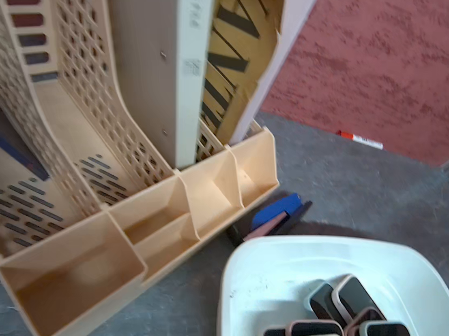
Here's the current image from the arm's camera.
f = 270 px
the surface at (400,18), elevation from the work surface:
22.4 centimetres
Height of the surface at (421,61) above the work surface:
18.6 centimetres
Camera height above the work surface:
32.4 centimetres
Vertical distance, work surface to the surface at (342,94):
7.2 centimetres
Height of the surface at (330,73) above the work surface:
10.2 centimetres
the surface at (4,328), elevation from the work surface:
0.0 centimetres
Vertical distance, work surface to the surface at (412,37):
21.1 centimetres
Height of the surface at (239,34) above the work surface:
19.3 centimetres
